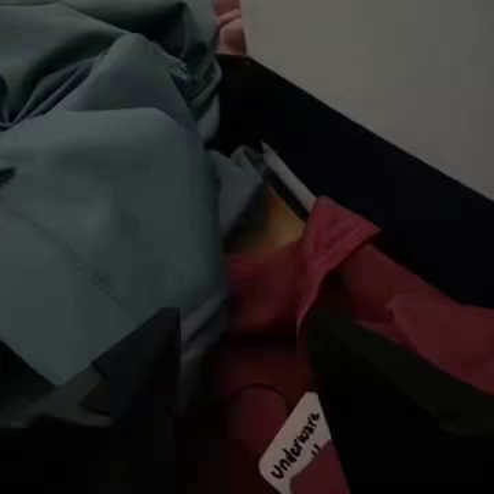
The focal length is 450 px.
Relative to the maroon garment at x=467, y=336, is the white tag on the left or the right in the image?

left

From what you can see on screen, is the maroon garment at x=467, y=336 up or down from the white tag?

up

Moving 2.7 cm along the pointing direction, do the gripper's fingertips undershoot the white tag?

yes

